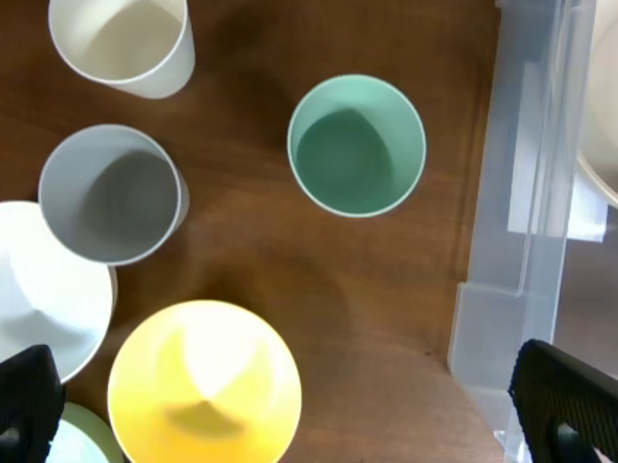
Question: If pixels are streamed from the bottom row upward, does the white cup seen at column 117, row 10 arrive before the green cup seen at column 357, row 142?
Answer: No.

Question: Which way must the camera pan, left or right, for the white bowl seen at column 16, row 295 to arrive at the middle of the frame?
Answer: Left.

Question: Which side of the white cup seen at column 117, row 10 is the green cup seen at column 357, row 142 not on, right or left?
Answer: Left.

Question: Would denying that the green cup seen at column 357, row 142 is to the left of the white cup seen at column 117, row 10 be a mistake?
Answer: No.

